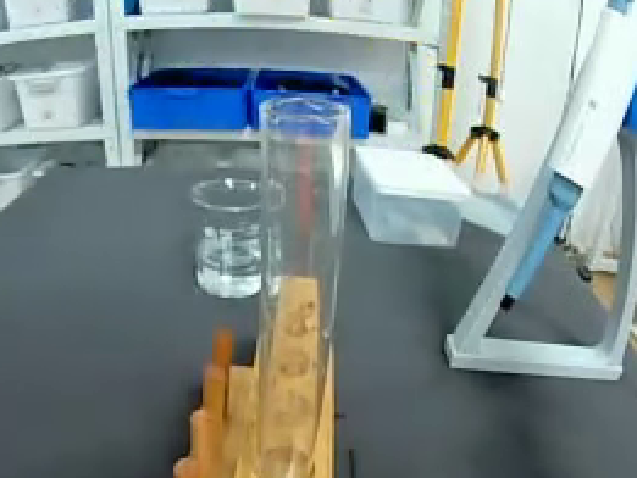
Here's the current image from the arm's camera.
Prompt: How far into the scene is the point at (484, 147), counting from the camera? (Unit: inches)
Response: It's roughly 76.8 in from the lens.

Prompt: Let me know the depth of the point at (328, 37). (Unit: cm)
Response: Roughly 221.7 cm.

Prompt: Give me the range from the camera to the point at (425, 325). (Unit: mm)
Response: It's about 414 mm away.

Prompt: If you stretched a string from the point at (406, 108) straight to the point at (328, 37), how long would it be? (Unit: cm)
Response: Roughly 47.2 cm in a straight line.

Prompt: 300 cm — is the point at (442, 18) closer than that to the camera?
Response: yep

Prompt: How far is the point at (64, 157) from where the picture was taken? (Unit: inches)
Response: It's about 83.8 in away.

